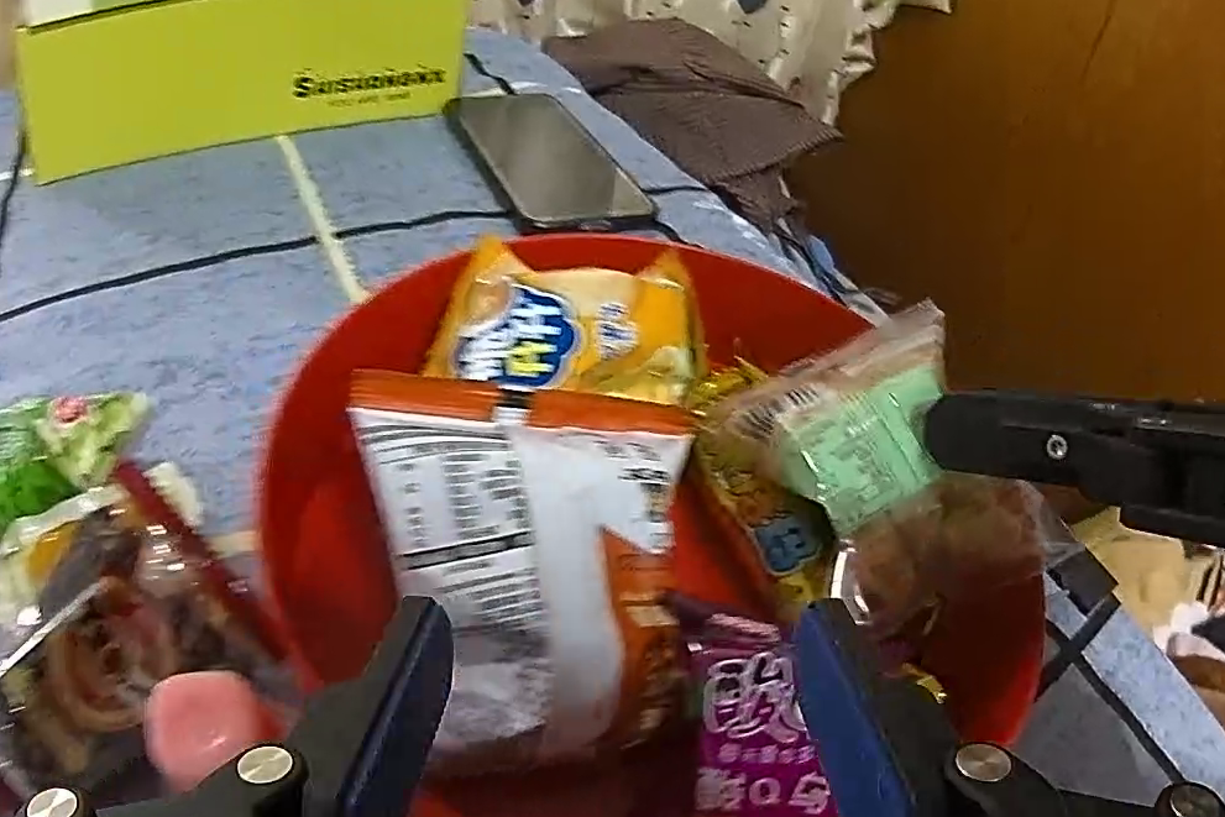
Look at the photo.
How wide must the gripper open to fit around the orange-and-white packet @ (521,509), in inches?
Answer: 2.4in.
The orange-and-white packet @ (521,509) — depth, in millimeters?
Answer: 161mm.
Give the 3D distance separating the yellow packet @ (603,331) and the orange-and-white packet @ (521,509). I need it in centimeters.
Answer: 6.6cm.
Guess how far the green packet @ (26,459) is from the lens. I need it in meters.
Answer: 0.179m.
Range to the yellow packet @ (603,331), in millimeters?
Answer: 208mm.
